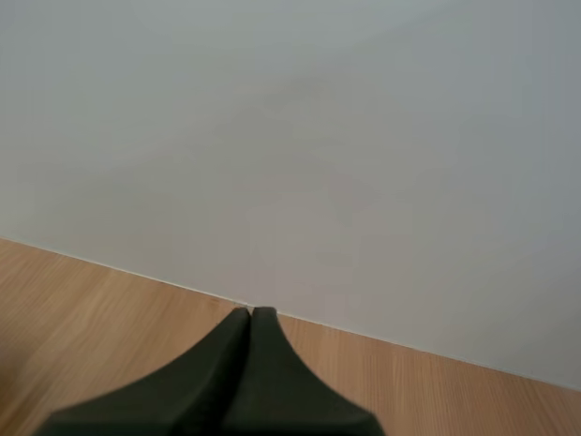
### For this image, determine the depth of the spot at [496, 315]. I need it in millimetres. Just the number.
372

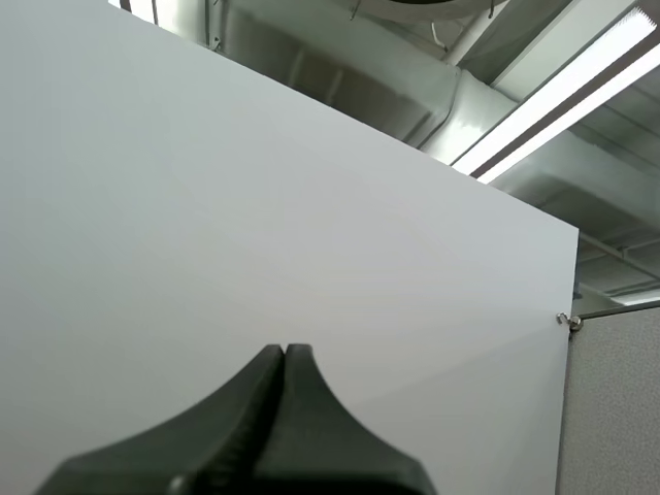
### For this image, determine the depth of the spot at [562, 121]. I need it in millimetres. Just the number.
873

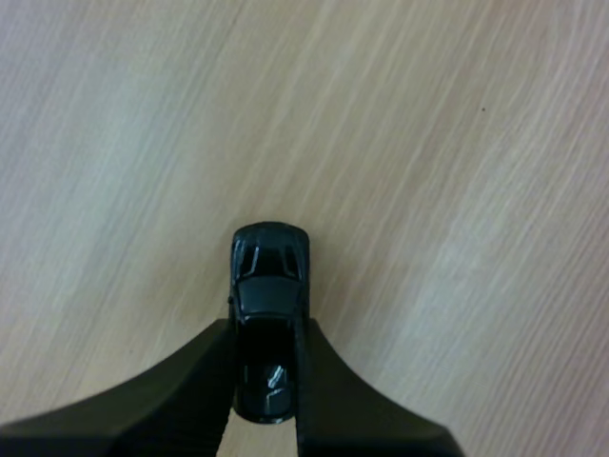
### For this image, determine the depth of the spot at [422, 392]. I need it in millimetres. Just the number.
145

